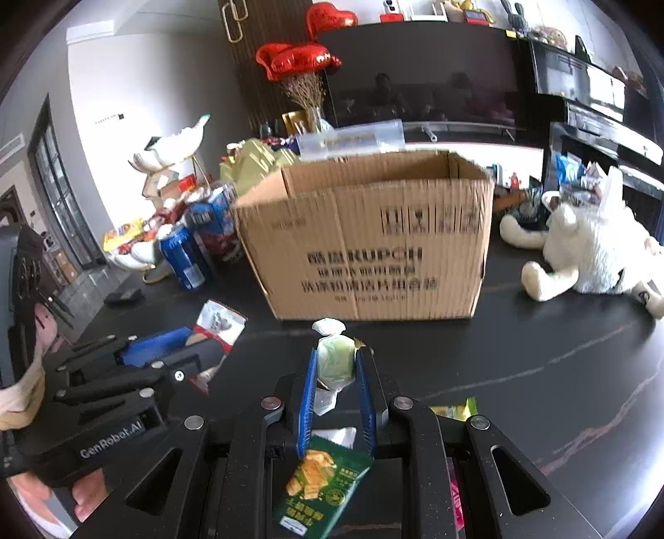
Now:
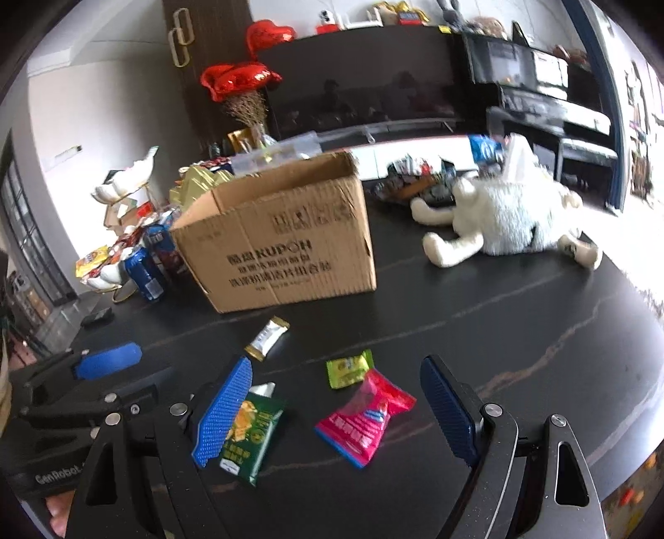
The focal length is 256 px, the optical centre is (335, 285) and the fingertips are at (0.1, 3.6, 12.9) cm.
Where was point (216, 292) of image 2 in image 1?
[279, 293]
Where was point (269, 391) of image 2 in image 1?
[348, 438]
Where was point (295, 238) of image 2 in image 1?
[405, 243]
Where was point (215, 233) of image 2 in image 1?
[297, 221]
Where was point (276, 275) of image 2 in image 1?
[366, 286]
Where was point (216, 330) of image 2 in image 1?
[270, 342]
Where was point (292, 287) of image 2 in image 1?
[381, 303]
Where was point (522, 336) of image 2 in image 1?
[604, 389]
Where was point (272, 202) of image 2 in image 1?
[389, 193]
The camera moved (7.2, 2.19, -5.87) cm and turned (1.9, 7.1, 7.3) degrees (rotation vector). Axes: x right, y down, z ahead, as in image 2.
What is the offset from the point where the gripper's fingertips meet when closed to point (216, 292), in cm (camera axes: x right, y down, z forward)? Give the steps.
Same point in image 1: (279, 293)
Lens distortion: too large to triangulate
Depth ≈ 32.5 cm
Right of the camera ≈ -16.4 cm
Down from the camera ≈ 0.9 cm
Offset = (right, down, depth) − fingertips = (-16.4, 0.9, 32.5) − (0.1, 3.6, 12.9) = (-16.5, -2.7, 19.6) cm
Would the fingertips close on that exact spot? no
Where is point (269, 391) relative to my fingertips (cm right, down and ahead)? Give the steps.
Same point in image 1: (348, 438)
Lens distortion: too large to triangulate
Depth ≈ 23.8 cm
Right of the camera ≈ -6.7 cm
Down from the camera ≈ 10.7 cm
Offset = (right, down, depth) − fingertips = (-6.7, 10.7, 23.8) − (0.1, 3.6, 12.9) = (-6.8, 7.1, 10.9) cm
Would the fingertips close on that exact spot? no
